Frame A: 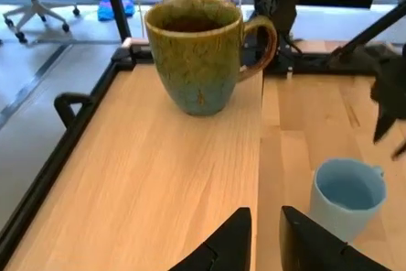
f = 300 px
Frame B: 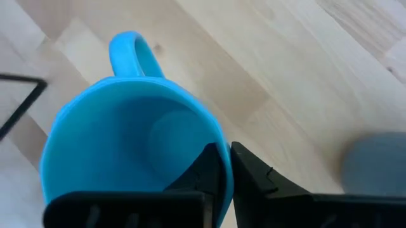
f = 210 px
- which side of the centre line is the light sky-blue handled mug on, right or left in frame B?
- left
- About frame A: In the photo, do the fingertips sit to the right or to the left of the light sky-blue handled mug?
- left
